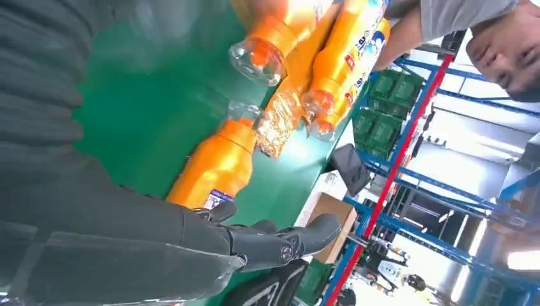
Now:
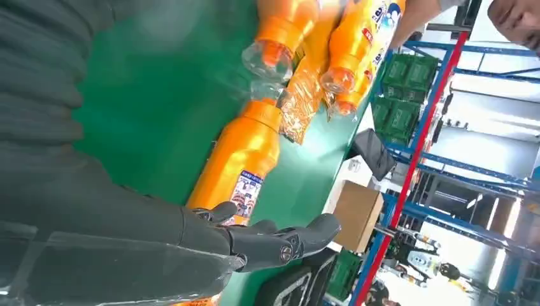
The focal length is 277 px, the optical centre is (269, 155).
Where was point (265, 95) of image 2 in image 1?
[242, 115]
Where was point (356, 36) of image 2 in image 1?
[338, 62]
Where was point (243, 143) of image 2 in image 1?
[215, 163]
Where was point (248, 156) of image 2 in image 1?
[218, 176]
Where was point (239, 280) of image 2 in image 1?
hidden
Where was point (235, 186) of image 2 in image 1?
[205, 203]
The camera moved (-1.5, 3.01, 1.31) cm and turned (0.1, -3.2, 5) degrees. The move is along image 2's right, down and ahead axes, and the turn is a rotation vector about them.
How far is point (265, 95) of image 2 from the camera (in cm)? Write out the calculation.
Same point in image 1: (242, 115)
Lens distortion: small
With the camera's turn undone = (242, 115) rotated by (-0.1, 3.2, -5) degrees = (254, 117)
Parallax in y = 117 - 95 = 22 px
Pixels from centre = 117 - 155 = -38 px
Depth = (focal length × move down - pixels from centre × move ahead) / parallax = (277 × 3.01 - (-38) × 1.31) / 22 = (833.77 - (-49.78)) / 22 = 883.55 / 22 = 40.2 cm
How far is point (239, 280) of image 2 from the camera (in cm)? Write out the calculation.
Same point in image 1: hidden, so can't triangulate
Depth ≈ 55.9 cm
